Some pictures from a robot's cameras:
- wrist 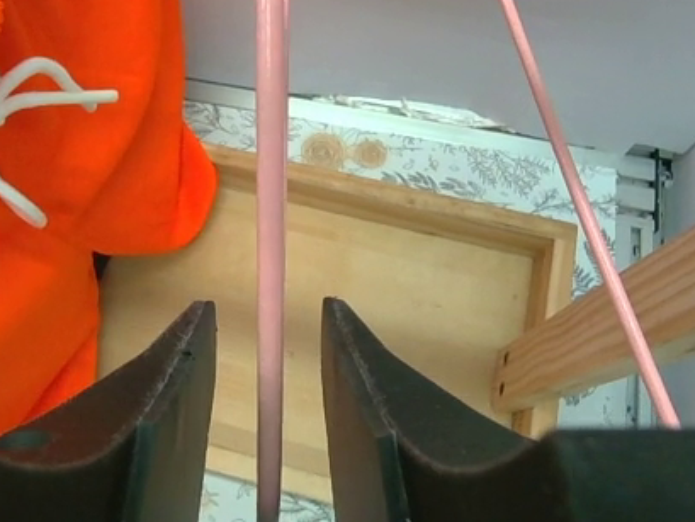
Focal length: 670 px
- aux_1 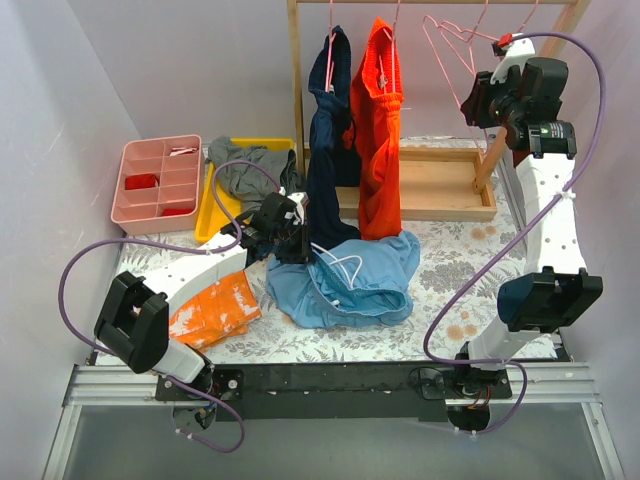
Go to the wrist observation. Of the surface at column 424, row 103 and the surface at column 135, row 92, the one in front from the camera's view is the surface at column 135, row 92.
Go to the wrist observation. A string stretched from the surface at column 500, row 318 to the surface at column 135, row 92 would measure 32.5 cm.
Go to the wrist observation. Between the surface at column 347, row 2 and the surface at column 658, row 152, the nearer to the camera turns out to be the surface at column 347, row 2.
